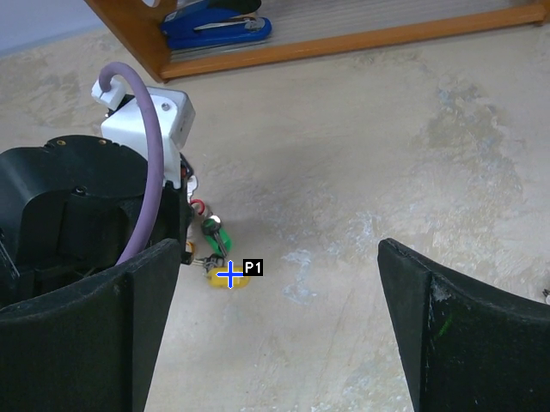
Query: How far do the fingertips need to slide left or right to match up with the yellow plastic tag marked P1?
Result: 5.5 cm left.
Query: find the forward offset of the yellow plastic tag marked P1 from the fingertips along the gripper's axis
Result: 9.9 cm.
